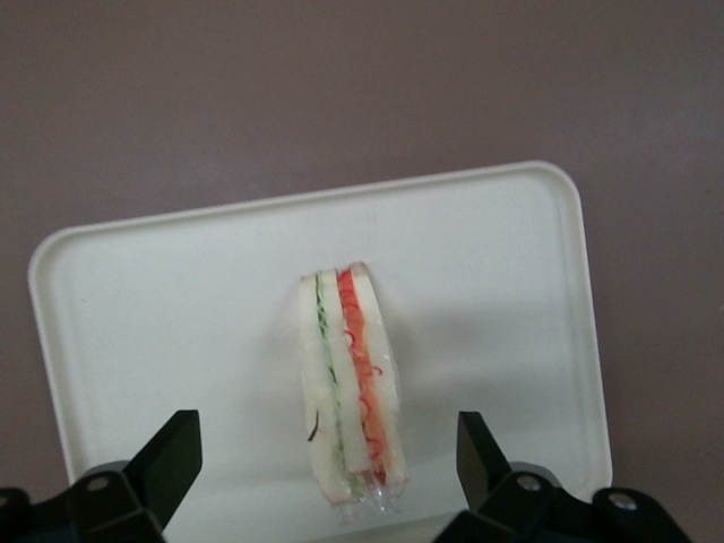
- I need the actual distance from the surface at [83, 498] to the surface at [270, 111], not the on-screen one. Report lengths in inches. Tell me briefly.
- Just about 10.3 inches.
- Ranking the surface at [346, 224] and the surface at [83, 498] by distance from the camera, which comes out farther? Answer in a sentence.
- The surface at [346, 224] is farther.
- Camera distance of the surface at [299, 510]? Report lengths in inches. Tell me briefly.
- 12.4 inches.
